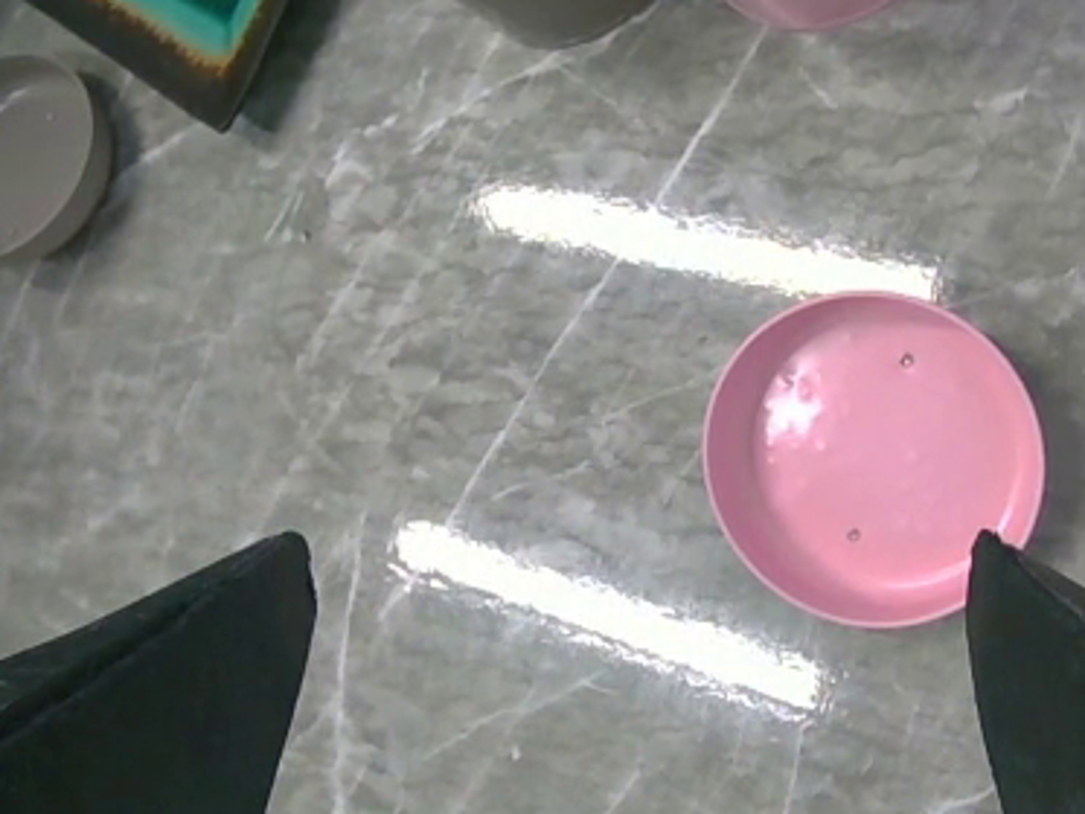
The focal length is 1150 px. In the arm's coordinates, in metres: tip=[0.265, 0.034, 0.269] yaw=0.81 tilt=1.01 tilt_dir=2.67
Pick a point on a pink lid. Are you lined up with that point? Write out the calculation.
Pink lid: at (871, 460)
Spot straight below the gripper: (991, 525)
Offset right in the image: about -0.038 m
Offset up in the image: about 0.022 m
Image right, in the arm's axes = (cos(yaw), sin(yaw)) = (cos(0.81), sin(0.81)) = (0.689, 0.724)
Image up, in the arm's axes = (-sin(yaw), cos(yaw)) = (-0.724, 0.689)
Move = offset right * image right + offset up * image up = -0.038 * (0.689, 0.724) + 0.022 * (-0.724, 0.689) = (-0.042, -0.012) m
Goal = tip + move = (0.265, 0.034) + (-0.042, -0.012) = (0.223, 0.022) m
Distance to move = sqrt((-0.042)^2 + (-0.012)^2) = 0.044 m
Lined up (within 0.02 m)? 0.044 >= 0.02, so no
